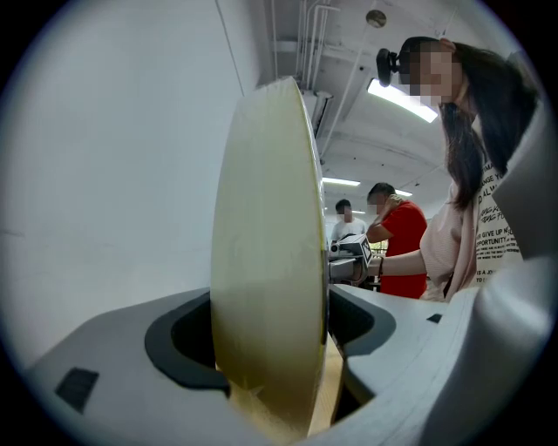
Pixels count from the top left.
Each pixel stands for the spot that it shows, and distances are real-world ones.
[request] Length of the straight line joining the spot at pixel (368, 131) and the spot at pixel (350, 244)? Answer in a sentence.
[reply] The spot at pixel (368, 131) and the spot at pixel (350, 244) are 302.3 cm apart.
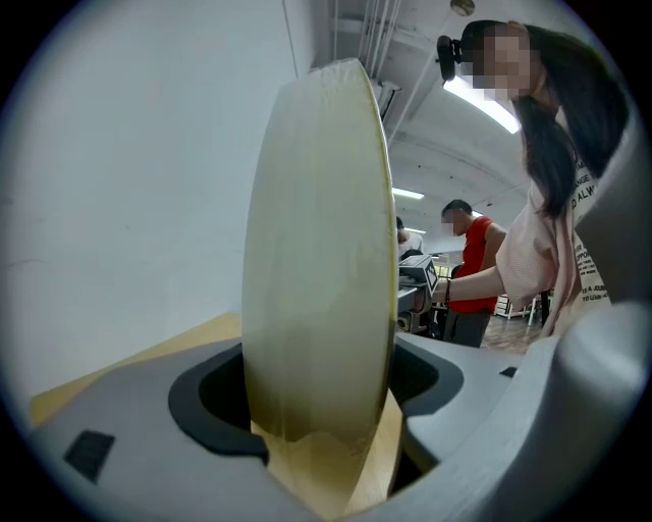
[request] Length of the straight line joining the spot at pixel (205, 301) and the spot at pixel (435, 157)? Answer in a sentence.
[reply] The spot at pixel (205, 301) and the spot at pixel (435, 157) are 388.7 cm apart.
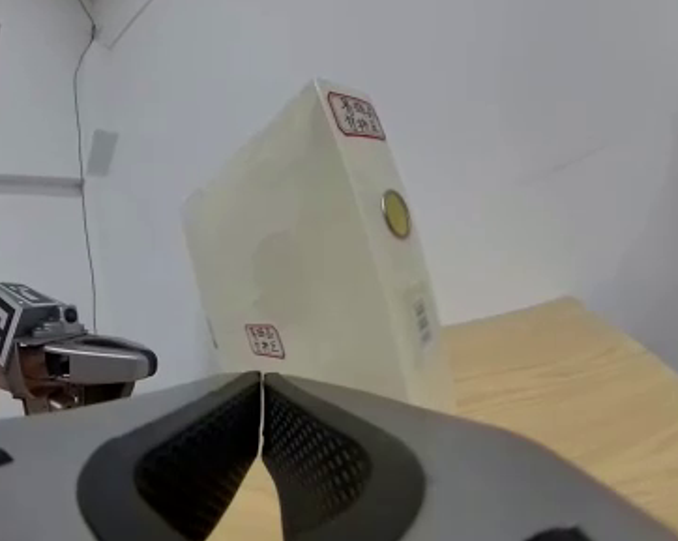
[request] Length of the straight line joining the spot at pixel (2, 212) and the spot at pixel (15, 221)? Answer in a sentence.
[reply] The spot at pixel (2, 212) and the spot at pixel (15, 221) are 5.3 cm apart.
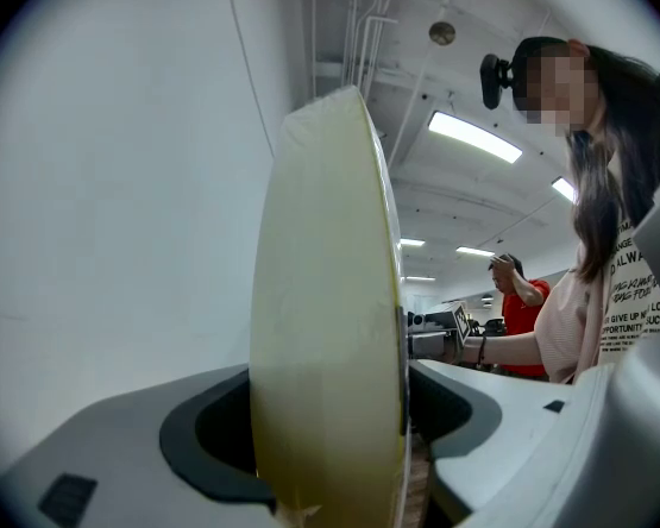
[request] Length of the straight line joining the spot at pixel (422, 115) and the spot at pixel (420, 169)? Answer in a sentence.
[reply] The spot at pixel (422, 115) and the spot at pixel (420, 169) are 89.9 cm apart.
